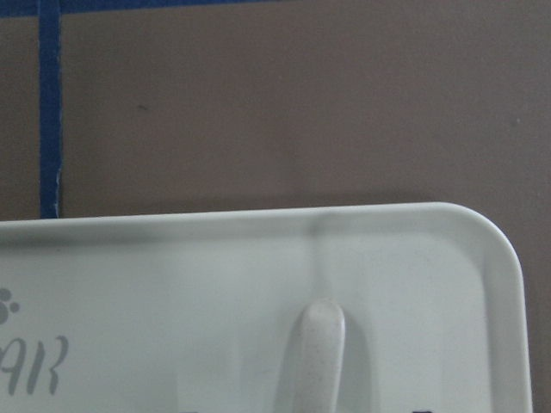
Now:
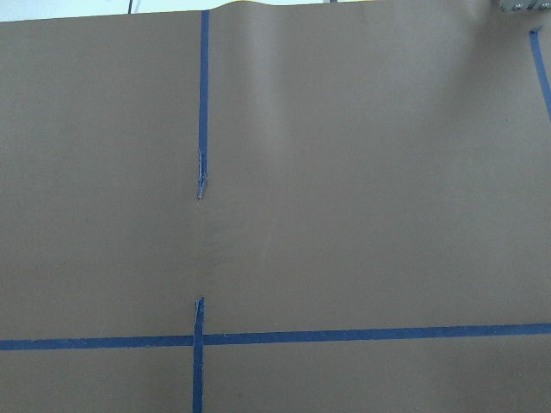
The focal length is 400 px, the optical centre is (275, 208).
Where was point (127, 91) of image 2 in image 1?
out of view
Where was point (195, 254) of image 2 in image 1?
out of view
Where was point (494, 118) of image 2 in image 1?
out of view
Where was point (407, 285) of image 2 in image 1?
out of view
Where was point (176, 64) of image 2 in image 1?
out of view
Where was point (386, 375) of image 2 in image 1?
[455, 61]
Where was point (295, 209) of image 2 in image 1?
out of view
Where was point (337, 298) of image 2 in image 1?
out of view
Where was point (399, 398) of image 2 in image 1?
[481, 104]
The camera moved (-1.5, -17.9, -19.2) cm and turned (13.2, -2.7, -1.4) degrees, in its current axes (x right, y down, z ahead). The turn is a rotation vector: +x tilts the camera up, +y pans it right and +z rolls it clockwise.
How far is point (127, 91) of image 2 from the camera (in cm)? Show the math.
In image 1: out of view, so can't triangulate
Depth ≈ 47.7 cm
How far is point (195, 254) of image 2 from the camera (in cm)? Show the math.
In image 1: out of view, so can't triangulate
Depth ≈ 41.8 cm
